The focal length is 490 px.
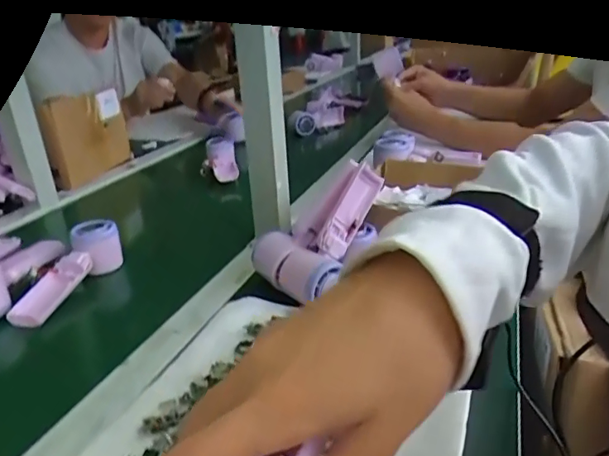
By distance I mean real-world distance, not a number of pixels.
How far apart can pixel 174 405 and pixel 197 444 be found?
0.652ft

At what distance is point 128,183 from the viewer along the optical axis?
1043mm

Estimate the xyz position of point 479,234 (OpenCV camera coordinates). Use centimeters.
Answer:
(7.6, 0.3, 21.5)

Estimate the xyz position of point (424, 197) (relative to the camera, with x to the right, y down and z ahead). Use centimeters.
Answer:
(16.7, -4.3, 68.0)

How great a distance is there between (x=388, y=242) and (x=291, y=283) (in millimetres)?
311

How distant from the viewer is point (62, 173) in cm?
85.5

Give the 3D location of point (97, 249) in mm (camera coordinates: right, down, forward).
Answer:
(-252, 27, 598)

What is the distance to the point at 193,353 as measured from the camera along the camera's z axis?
434 millimetres

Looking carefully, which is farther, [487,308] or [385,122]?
[385,122]

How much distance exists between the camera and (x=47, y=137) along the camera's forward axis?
808 millimetres

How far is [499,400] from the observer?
0.417 m

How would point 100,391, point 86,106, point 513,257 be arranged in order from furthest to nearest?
1. point 86,106
2. point 100,391
3. point 513,257

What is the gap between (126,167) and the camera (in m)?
0.973

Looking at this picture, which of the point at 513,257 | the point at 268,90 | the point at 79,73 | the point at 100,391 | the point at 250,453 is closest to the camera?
the point at 250,453

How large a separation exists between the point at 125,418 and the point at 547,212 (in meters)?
0.323

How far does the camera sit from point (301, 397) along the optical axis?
18.8 cm

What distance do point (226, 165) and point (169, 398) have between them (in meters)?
0.592

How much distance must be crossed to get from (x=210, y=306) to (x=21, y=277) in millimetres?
226

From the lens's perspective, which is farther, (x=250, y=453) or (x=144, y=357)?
(x=144, y=357)

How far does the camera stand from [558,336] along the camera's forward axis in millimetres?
466

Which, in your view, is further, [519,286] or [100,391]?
[100,391]

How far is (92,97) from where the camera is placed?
0.897 m

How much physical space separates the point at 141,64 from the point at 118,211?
1.661 feet
